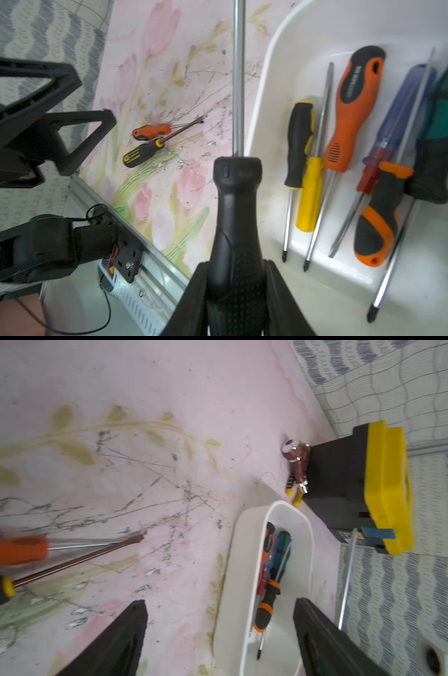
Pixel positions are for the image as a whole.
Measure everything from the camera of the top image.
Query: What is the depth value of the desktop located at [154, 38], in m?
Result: It's roughly 0.39 m from the lens.
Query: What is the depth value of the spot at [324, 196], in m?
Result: It's roughly 0.18 m from the lens.
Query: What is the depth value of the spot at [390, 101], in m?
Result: It's roughly 0.16 m from the lens.
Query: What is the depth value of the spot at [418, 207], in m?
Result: It's roughly 0.14 m from the lens.
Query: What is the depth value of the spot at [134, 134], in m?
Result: It's roughly 0.36 m from the lens.
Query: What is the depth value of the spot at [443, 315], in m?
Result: It's roughly 0.13 m from the lens.
